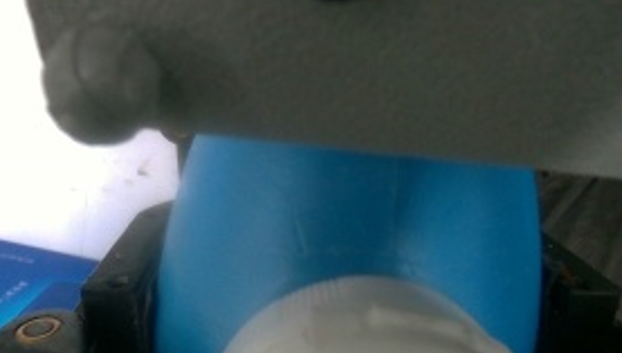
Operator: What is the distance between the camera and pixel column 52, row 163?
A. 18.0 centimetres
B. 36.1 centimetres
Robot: B.
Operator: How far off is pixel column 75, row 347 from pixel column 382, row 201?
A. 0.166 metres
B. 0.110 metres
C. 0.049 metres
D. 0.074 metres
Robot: C.
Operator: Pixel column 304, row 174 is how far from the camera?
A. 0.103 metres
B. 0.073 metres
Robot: B.
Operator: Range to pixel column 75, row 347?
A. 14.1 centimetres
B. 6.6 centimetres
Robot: B.
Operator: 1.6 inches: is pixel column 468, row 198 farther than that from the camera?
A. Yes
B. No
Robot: A.
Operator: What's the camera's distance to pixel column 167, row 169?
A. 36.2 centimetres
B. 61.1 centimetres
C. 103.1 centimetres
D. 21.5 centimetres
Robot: A.
